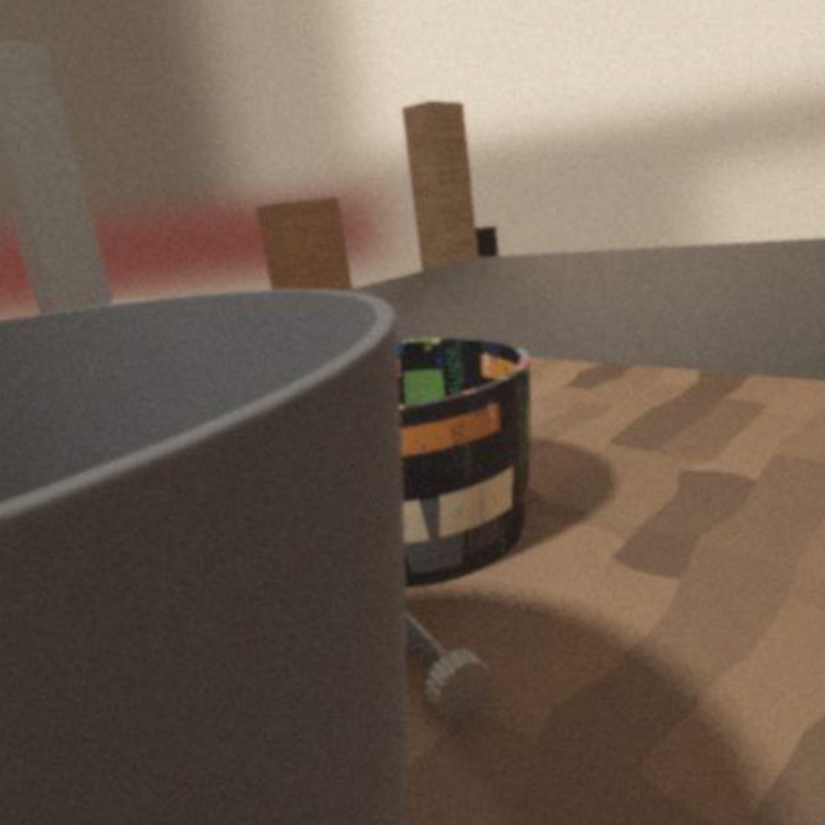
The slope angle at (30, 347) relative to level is 85 deg.
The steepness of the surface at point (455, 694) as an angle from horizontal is 90 deg.
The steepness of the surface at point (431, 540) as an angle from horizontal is 82 deg.
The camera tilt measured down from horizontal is 18 deg.
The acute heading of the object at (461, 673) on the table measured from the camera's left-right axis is 62 deg.
